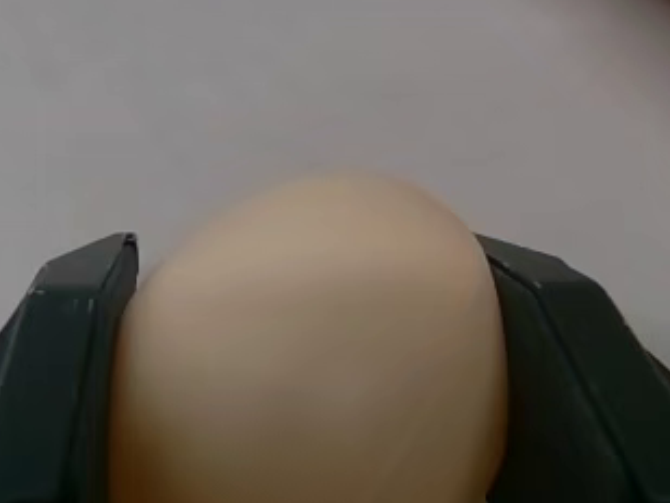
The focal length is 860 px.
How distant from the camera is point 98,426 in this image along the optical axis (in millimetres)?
69

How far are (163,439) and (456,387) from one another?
1.01 inches

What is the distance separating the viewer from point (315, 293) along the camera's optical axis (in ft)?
0.24

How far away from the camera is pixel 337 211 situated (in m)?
0.08

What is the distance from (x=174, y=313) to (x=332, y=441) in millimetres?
17

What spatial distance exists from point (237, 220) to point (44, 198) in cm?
4.4

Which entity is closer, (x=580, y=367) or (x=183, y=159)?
(x=580, y=367)

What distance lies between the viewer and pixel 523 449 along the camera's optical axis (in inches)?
3.14

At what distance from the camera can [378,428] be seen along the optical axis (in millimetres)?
73

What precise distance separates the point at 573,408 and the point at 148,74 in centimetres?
8.1

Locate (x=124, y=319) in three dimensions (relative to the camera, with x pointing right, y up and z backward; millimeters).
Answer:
(-20, -6, -79)

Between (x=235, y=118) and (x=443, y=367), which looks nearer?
(x=443, y=367)

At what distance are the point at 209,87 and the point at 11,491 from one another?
7.8 cm

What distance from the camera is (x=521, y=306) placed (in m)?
0.08

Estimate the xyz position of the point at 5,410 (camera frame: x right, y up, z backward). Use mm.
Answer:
(-25, -12, -62)

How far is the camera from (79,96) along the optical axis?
122 mm

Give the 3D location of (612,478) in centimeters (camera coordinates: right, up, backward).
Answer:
(2.0, -1.7, -6.7)

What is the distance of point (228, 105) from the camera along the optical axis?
12.3 cm

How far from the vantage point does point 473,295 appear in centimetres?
8.0

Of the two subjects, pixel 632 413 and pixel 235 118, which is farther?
pixel 235 118
